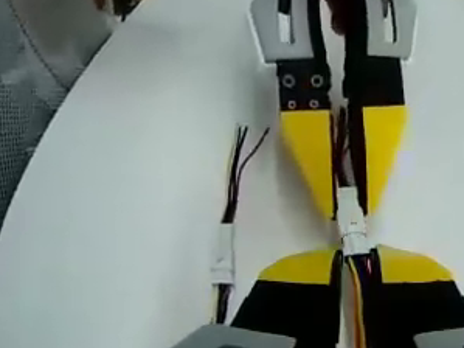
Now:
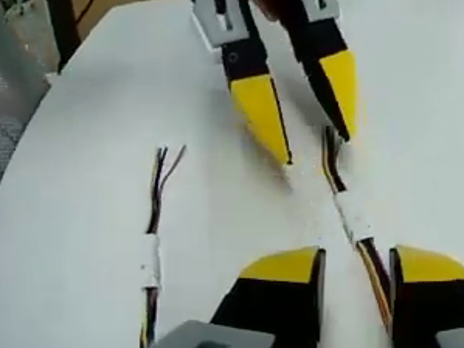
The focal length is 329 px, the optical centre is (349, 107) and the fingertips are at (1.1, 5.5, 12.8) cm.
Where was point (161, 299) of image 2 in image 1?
[233, 297]
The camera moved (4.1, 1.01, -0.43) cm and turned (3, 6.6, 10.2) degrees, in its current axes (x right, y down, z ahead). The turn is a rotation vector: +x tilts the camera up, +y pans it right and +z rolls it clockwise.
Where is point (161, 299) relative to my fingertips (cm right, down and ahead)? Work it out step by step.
In image 1: (233, 297)
Lens distortion: too large to triangulate
Depth ≈ 11.9 cm
Right of the camera ≈ -9.0 cm
Down from the camera ≈ 9.2 cm
Offset = (right, down, depth) - fingertips = (-9.0, 9.2, 11.9) - (1.1, 5.5, 12.8) = (-10.1, 3.7, -0.9) cm
Would closing now pinch that exact spot? no
